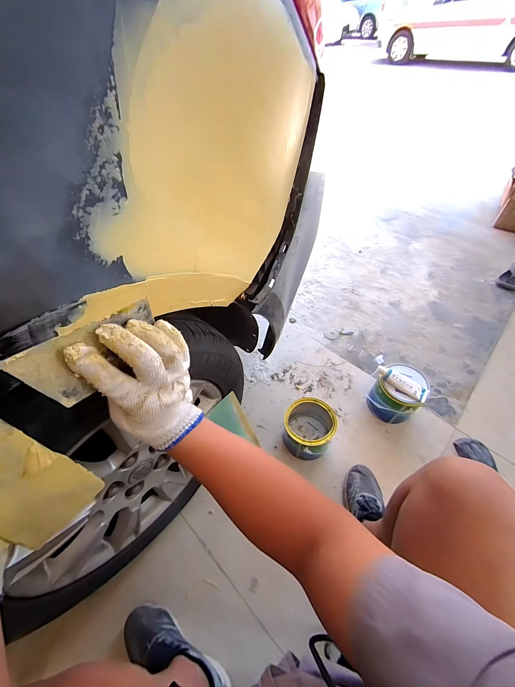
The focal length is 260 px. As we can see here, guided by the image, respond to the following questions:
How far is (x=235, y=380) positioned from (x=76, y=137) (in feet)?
1.758

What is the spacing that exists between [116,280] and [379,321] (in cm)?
118.1

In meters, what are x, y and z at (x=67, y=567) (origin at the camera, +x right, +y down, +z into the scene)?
(-0.350, 0.412, 0.482)

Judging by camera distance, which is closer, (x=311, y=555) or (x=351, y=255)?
(x=311, y=555)

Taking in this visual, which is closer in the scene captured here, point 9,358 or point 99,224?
point 9,358

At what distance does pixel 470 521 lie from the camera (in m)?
0.337

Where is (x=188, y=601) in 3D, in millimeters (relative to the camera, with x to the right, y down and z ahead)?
(-174, 650, 662)

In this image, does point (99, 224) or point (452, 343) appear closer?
point (99, 224)

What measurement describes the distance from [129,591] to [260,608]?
0.330m

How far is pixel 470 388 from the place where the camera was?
995 mm

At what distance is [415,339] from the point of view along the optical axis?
1146 millimetres

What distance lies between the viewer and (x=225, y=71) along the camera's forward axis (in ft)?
1.103

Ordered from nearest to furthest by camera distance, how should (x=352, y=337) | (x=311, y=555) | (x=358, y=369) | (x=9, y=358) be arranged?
(x=9, y=358) → (x=311, y=555) → (x=358, y=369) → (x=352, y=337)

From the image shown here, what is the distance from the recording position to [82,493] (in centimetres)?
30.7

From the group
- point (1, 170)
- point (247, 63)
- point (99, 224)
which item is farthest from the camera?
point (247, 63)

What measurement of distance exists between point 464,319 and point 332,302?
22.86 inches

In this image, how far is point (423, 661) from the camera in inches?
7.13

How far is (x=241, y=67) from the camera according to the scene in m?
0.350

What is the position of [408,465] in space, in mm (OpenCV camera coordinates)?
(494, 398, 856)

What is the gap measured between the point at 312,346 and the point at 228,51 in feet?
3.118

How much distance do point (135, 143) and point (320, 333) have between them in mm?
1037

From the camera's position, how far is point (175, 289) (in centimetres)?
32.0

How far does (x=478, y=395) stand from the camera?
1.184 metres
